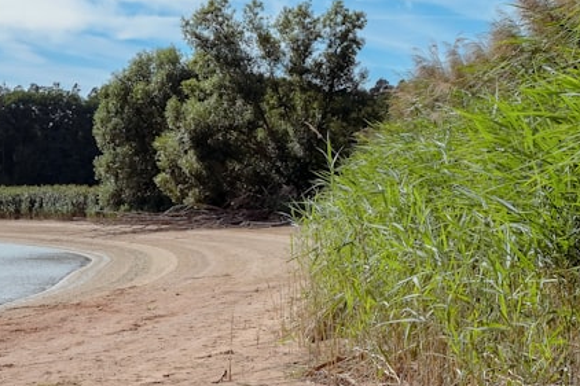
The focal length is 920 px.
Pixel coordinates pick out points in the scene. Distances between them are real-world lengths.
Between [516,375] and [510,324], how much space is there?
0.22 m

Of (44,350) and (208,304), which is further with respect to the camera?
(208,304)

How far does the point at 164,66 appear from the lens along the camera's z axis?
35620 millimetres

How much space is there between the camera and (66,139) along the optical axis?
81.0m

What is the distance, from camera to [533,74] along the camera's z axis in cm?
557

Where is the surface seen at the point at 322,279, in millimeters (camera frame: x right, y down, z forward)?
(234, 607, 6484)

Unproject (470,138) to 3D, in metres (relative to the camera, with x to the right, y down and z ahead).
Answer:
(0.98, -0.30, 4.89)

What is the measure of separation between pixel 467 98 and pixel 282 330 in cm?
229

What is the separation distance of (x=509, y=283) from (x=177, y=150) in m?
27.5

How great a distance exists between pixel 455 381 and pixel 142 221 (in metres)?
28.9

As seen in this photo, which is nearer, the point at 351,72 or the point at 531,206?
the point at 531,206

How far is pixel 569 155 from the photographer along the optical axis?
3575mm

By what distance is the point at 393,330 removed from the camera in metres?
5.22

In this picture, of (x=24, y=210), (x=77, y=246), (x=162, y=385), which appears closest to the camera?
(x=162, y=385)

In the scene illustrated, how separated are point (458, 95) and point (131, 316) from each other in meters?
4.97

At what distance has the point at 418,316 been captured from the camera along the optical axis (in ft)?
15.3

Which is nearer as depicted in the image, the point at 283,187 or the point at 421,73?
the point at 421,73

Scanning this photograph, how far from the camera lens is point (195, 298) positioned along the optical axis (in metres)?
11.3

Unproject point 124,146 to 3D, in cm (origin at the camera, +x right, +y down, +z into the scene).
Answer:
(-613, -176, 3501)

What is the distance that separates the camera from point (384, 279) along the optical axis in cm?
538

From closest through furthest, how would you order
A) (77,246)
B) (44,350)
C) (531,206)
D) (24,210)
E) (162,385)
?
(531,206)
(162,385)
(44,350)
(77,246)
(24,210)

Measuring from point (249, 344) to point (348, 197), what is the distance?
4.49ft

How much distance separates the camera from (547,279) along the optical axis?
3.55 m
